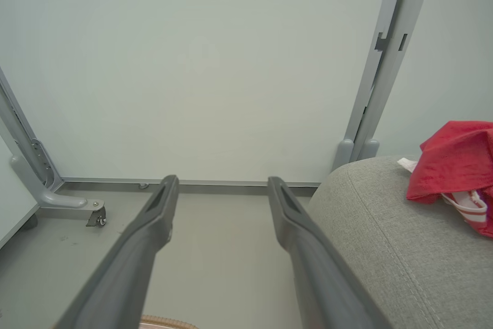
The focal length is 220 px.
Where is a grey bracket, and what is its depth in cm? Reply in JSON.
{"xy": [51, 201], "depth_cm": 69.0}
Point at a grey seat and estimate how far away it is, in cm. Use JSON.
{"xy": [428, 267], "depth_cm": 21.4}
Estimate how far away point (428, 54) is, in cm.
49.0
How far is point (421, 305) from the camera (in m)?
0.199
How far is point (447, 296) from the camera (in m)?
0.191
